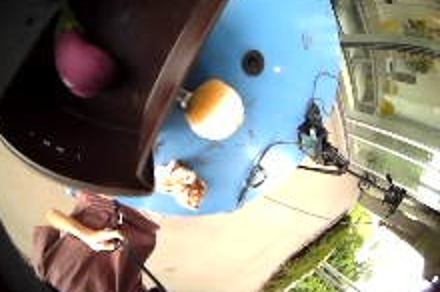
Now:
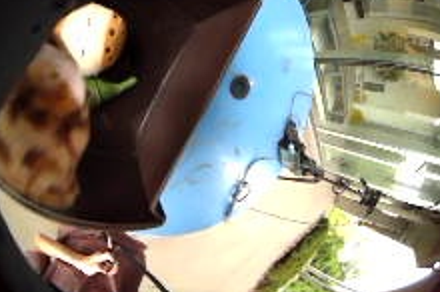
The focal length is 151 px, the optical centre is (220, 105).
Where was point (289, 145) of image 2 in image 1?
[310, 129]
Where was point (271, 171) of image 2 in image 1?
[289, 157]
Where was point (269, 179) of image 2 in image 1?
[287, 165]
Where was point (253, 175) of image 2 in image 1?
[268, 159]
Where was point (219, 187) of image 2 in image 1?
[232, 169]
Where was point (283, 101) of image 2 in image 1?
[304, 82]
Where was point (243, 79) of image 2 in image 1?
[255, 54]
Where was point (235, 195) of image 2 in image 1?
[249, 179]
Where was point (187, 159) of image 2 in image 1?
[195, 136]
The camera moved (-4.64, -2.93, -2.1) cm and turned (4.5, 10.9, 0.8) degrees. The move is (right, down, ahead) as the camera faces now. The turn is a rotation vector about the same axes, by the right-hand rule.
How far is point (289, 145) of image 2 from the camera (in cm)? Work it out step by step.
In image 1: (310, 129)
Lens distortion: too large to triangulate
Depth ≈ 58.1 cm
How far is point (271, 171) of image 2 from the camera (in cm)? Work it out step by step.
In image 1: (289, 157)
Lens distortion: too large to triangulate
Depth ≈ 62.0 cm
